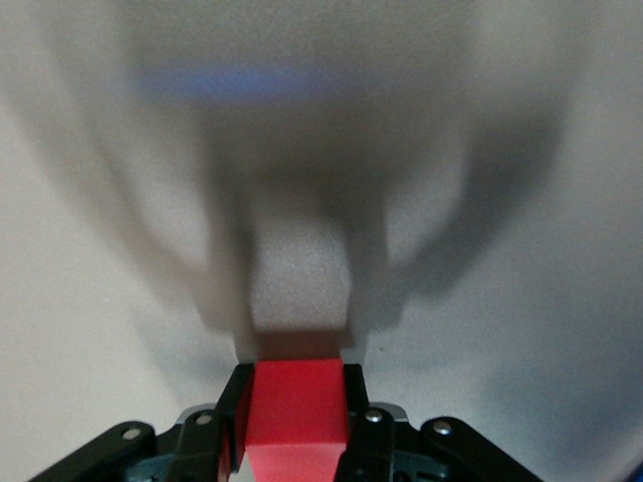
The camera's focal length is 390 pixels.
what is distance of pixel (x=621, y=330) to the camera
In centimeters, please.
Roughly 15.8cm
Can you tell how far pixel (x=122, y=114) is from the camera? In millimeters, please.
Roughly 103mm
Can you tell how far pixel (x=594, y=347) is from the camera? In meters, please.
Roughly 0.164m
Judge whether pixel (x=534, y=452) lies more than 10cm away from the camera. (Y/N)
Y
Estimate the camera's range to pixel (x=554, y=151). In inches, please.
Roughly 4.4in
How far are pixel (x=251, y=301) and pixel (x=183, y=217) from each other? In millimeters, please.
Roughly 41mm
